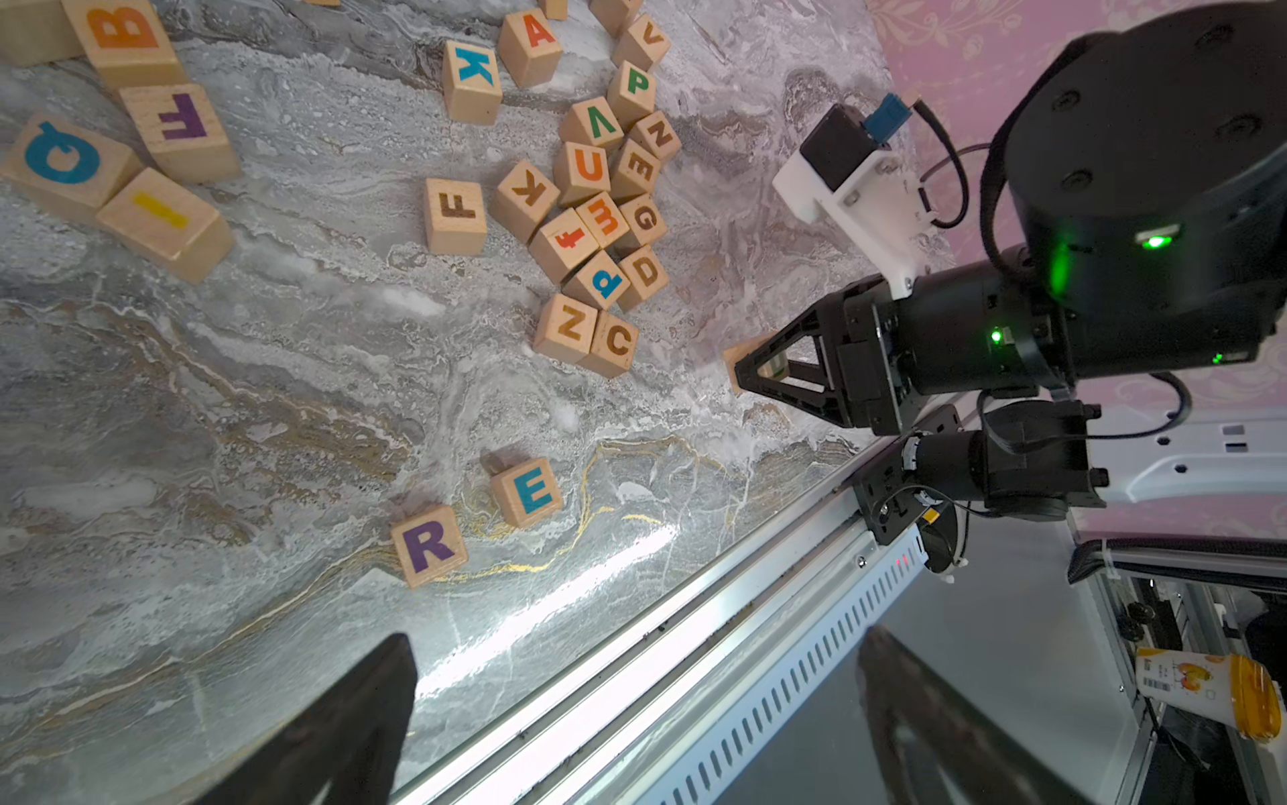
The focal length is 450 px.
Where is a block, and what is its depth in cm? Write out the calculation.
Position in the image: (167, 225)
Endpoints: (147, 257), (190, 192)
Size in the image = sqrt((190 - 147)^2 + (257 - 192)^2) = 78 px
Actual size ≈ 3.2 cm
Depth = focal length * actual size / size in the image = 450 * 3.2 / 78 = 18.5 cm
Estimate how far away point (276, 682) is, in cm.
21.2
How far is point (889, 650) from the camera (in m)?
0.085
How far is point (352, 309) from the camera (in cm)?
25.2
